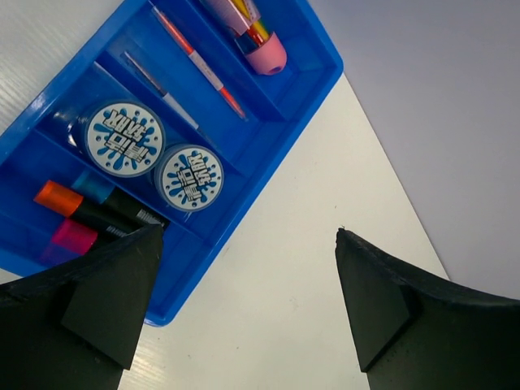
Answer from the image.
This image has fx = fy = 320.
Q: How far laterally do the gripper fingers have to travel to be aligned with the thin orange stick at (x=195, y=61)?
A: Left: 2.6 inches.
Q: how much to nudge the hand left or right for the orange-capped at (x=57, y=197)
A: Left: 7.0 inches.
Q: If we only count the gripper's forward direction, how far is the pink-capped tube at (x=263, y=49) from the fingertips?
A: Roughly 10.4 inches.
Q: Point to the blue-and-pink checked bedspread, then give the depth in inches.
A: I'd need a view that shows the blue-and-pink checked bedspread, and this one doesn't.
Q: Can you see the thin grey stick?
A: Yep.
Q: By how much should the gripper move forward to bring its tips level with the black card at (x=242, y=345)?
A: I don't see the black card anywhere in the frame.
